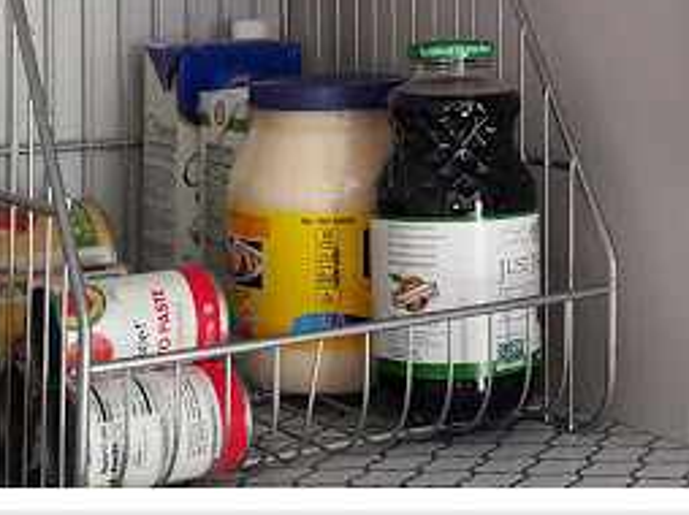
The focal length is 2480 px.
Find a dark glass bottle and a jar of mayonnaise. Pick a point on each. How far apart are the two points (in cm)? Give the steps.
Dark glass bottle: pixel (457, 245), depth ~ 131.5 cm
Jar of mayonnaise: pixel (305, 226), depth ~ 136.5 cm
Offset across the image ~ 8.6 cm
Depth offset = 136.5 - 131.5 = 5.0 cm
Total distance = sqrt(offset across the image**2 + depth offset**2) = sqrt(8.6**2 + 5.0**2) = 9.9 cm
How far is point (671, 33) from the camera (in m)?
1.346
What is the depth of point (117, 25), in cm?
154.5
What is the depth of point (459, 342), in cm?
132.1
